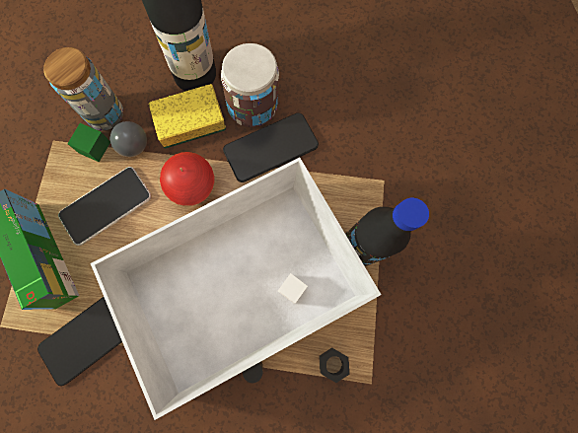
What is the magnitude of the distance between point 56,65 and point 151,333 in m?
0.401

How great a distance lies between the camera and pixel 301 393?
0.570 meters

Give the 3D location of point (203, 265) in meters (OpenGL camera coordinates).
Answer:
(-0.132, -0.076, -0.597)

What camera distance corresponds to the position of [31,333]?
0.563 meters

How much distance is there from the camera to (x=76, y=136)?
59.4cm

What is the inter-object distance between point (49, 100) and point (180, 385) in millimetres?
524

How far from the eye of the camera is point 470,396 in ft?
1.914

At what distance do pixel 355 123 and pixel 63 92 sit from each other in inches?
17.76

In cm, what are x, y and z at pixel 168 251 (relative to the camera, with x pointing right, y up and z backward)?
(-18.8, -5.4, -59.7)

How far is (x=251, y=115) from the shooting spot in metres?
0.611

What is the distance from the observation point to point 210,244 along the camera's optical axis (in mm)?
606

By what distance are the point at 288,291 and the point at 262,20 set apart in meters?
0.487

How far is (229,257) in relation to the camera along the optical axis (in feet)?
1.977

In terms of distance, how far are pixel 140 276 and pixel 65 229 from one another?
5.69 inches

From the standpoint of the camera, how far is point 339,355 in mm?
564

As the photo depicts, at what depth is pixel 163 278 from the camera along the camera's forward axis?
0.589 metres

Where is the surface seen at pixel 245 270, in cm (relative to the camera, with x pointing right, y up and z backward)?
(-6.9, -8.3, -60.0)
